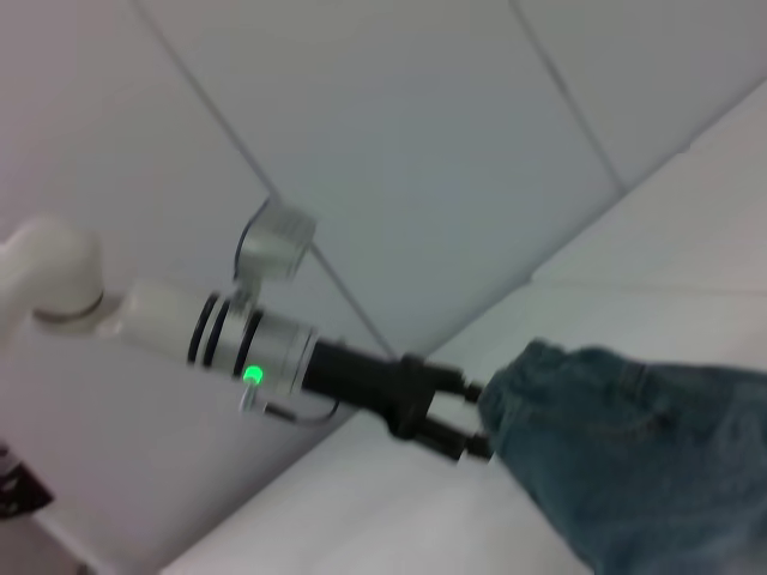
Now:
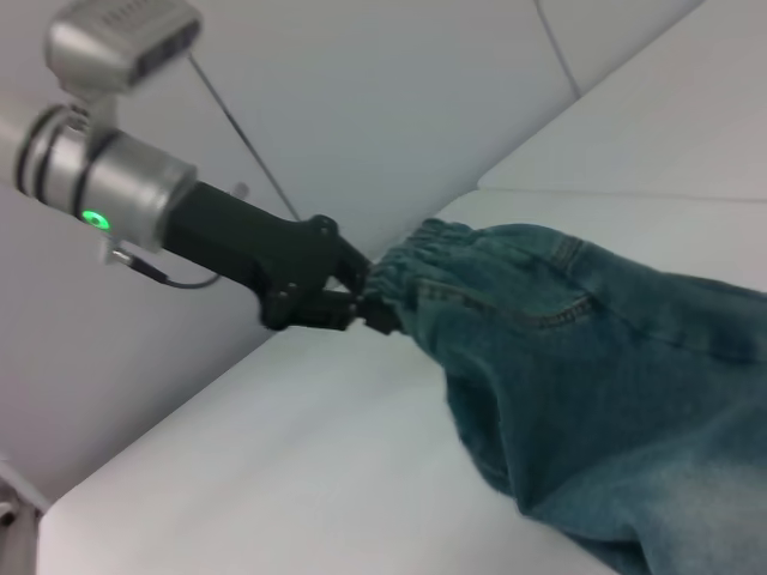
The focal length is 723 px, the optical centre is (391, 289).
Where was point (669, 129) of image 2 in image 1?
[713, 225]
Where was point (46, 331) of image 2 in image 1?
[134, 430]
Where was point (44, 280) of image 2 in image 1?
[134, 384]
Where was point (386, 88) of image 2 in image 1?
[440, 195]
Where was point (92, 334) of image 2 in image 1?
[175, 433]
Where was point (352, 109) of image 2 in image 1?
[410, 216]
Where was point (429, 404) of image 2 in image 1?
[493, 498]
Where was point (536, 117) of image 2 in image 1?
[584, 214]
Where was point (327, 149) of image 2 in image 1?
[388, 252]
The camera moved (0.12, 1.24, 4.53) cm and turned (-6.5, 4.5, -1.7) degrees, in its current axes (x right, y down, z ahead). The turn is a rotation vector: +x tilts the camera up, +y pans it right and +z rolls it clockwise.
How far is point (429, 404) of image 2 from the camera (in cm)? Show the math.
In image 1: (493, 498)
Lens distortion: small
With the camera's turn undone = (493, 498) rotated by (6.5, -4.5, 1.7) degrees = (429, 412)
Disparity in y = 412 - 404 = 8 px, too small to triangulate
Depth: about 51.9 cm
